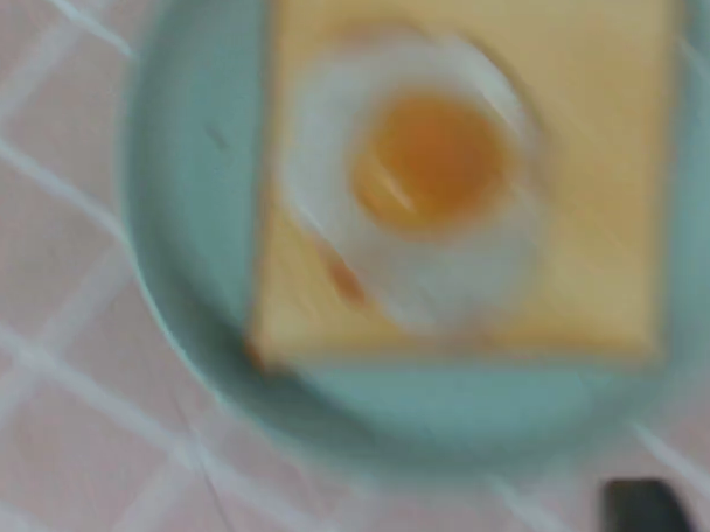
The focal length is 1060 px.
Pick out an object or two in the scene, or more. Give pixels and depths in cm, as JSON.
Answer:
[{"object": "egg", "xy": [425, 167], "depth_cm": 26.8}]

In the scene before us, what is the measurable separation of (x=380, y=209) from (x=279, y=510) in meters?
0.09

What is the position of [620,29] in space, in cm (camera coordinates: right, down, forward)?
(7.2, -6.4, 28.7)

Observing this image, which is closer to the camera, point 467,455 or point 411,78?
point 411,78

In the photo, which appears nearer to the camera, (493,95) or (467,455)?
(493,95)

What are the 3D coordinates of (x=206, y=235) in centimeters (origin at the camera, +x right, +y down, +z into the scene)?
(-4.1, -0.8, 29.5)

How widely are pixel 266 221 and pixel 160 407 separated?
6.1 centimetres

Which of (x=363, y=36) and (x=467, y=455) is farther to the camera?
(x=467, y=455)

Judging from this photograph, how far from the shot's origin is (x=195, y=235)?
294 mm

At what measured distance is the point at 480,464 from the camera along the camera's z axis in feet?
1.00

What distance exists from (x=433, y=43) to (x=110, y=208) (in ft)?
0.32

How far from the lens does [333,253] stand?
280 mm

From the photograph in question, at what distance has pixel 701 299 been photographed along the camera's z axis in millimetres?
325

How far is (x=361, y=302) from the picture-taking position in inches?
11.11

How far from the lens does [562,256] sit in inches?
11.19

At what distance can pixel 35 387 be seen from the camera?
0.931 feet

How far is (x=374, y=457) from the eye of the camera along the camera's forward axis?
29.5cm

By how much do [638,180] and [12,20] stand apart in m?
0.17
